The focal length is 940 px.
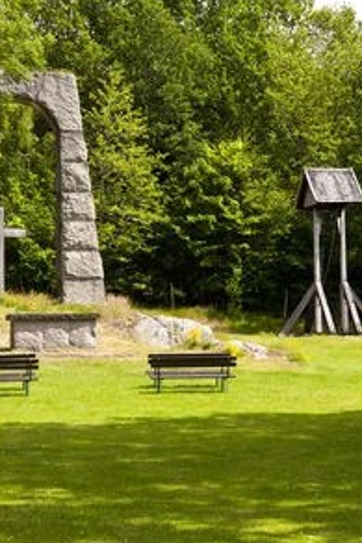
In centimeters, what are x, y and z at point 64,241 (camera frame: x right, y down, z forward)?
(-345, -88, 2749)

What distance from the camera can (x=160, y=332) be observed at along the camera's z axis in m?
24.7

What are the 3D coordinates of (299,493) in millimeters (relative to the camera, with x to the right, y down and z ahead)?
(1067, 2000, 8499)

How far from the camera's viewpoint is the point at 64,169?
91.4 feet

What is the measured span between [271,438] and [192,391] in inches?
192

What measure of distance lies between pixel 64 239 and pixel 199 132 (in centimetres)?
1596

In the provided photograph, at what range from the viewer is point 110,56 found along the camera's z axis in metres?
41.4

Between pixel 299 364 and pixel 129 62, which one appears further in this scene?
pixel 129 62

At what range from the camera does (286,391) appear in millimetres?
16609

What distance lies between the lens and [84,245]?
27.5 m

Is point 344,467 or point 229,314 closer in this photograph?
point 344,467

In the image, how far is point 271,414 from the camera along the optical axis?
13.9 meters

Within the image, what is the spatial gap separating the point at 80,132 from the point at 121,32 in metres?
15.2

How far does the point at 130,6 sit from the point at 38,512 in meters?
38.4

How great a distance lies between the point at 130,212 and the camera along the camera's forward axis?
119 ft

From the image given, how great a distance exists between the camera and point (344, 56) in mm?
47720

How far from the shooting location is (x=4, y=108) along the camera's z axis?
27724 millimetres

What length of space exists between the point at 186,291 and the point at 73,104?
43.8 feet

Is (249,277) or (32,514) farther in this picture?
(249,277)

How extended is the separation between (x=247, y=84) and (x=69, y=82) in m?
17.2

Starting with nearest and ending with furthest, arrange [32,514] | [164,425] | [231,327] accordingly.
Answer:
[32,514]
[164,425]
[231,327]

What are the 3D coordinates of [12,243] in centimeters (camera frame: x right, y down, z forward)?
(-654, -108, 3608)

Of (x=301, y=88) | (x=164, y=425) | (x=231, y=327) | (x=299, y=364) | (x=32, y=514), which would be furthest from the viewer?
(x=301, y=88)
